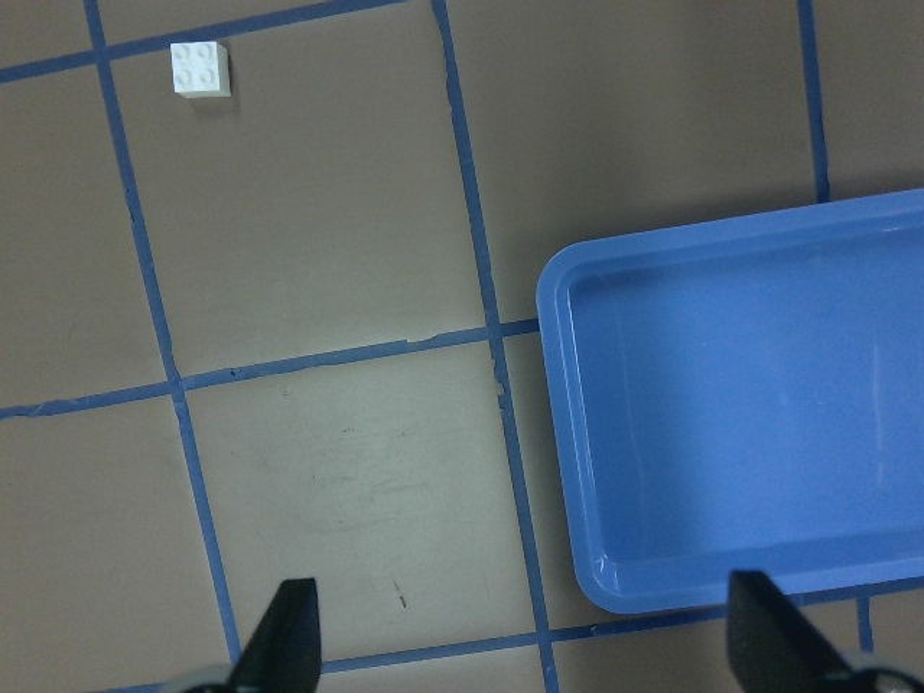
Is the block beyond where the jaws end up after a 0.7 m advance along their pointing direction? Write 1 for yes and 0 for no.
0

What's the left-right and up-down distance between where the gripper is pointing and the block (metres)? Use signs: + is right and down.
[-0.195, -0.216]

